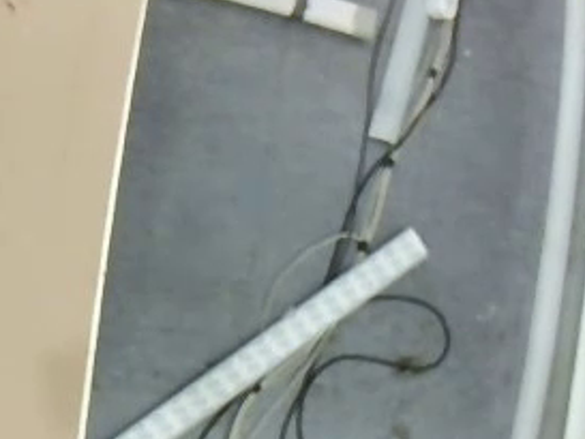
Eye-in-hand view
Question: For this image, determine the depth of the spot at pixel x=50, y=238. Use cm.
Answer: About 40.6 cm

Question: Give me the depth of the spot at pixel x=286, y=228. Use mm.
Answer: About 1388 mm

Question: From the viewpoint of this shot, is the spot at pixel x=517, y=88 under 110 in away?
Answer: Yes

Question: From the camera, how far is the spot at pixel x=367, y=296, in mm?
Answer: About 1384 mm

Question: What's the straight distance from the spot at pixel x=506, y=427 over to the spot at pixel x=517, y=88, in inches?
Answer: About 26.9 in

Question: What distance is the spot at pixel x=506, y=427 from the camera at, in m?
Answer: About 1.491 m

